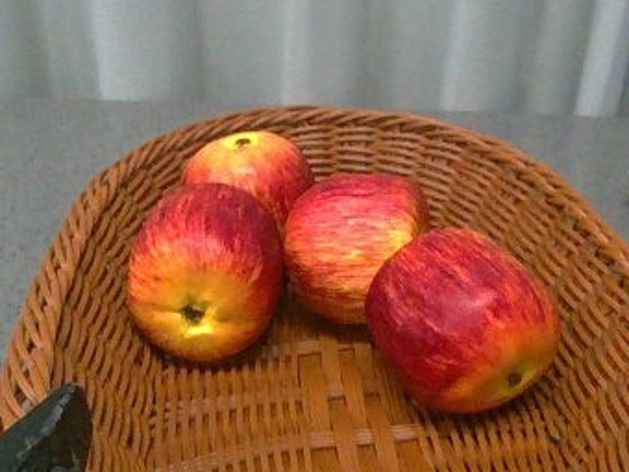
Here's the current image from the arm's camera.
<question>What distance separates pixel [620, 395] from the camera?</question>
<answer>~268 mm</answer>
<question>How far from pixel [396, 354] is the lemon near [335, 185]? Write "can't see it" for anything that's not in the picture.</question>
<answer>can't see it</answer>
